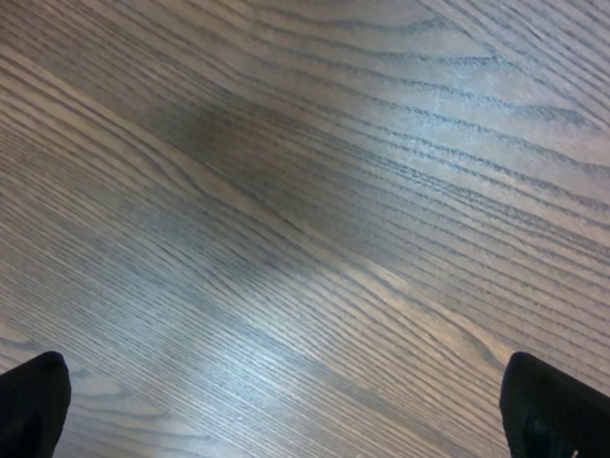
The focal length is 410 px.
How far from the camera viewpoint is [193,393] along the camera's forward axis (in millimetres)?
268

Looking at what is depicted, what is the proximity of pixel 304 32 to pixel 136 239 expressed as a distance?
147 mm

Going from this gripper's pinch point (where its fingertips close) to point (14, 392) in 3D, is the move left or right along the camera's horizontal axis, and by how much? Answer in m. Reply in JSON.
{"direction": "left", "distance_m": 0.046}

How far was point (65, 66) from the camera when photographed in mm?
211

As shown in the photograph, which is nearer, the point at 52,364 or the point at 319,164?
the point at 52,364

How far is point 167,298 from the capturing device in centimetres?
24.8

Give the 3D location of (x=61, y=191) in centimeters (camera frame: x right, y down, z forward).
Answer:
(-14.2, -2.2, 23.1)

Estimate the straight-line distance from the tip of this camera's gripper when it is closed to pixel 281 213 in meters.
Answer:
0.143

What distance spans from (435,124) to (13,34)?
22.6cm

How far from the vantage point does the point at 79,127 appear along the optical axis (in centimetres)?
22.0

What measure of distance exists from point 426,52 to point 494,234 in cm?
10.2

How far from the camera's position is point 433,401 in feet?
0.862

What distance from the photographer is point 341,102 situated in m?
0.213

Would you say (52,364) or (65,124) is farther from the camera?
(65,124)

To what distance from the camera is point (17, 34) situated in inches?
8.15

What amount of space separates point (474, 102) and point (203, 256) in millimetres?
167

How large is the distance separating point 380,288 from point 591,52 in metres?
0.154

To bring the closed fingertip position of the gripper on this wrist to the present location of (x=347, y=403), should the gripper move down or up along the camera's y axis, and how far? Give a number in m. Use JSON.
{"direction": "down", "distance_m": 0.078}

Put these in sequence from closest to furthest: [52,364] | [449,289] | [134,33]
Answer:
1. [52,364]
2. [134,33]
3. [449,289]

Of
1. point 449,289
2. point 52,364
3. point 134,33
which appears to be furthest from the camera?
point 449,289

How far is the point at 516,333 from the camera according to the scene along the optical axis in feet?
0.812

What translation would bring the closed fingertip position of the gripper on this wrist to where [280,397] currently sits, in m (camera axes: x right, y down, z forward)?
(-0.009, 0.075, 0.171)

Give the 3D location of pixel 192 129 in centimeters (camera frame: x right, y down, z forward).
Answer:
(-6.1, -5.4, 21.9)

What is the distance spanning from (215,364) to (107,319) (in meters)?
0.074

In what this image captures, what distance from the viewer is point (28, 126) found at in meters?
0.221

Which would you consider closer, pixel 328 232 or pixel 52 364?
pixel 52 364

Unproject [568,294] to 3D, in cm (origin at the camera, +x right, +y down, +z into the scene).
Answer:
(14.7, 3.7, 23.9)
